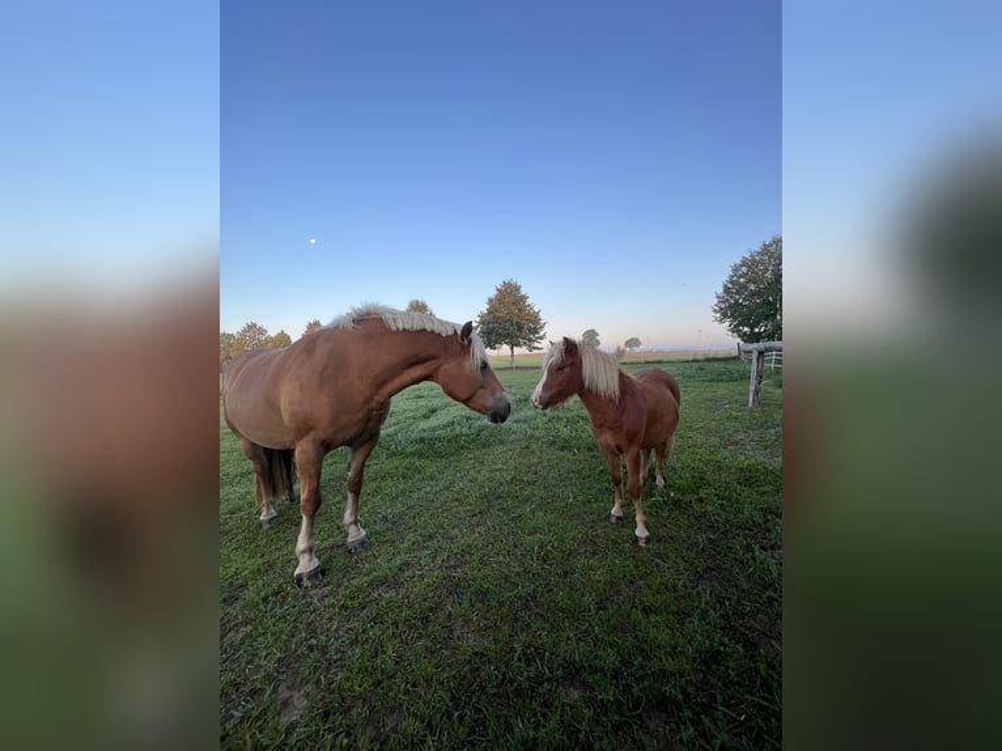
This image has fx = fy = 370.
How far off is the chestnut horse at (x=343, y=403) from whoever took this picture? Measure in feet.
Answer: approximately 6.5 ft
